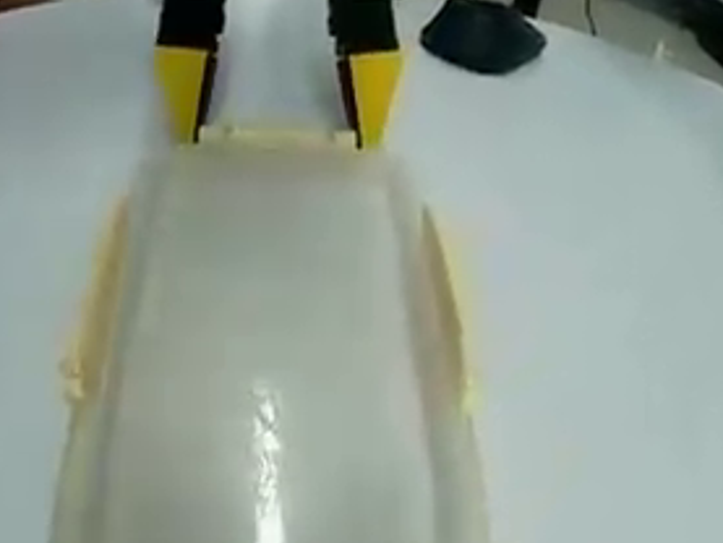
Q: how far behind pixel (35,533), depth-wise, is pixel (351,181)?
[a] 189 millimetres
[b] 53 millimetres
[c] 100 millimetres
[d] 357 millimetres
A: [c] 100 millimetres
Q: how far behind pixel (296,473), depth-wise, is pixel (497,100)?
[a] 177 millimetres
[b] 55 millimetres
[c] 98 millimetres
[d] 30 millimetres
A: [a] 177 millimetres
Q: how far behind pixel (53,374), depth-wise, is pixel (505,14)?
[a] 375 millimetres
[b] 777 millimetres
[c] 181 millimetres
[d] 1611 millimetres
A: [c] 181 millimetres
